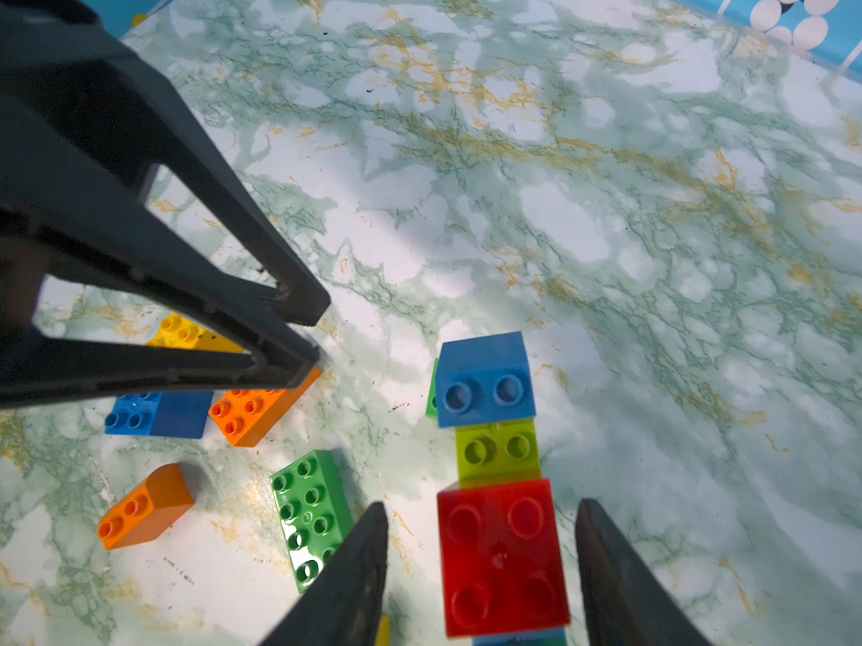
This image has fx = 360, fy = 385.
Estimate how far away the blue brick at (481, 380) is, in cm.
10.6
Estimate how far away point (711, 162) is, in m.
0.280
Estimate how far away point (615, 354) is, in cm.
23.8
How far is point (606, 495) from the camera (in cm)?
21.1
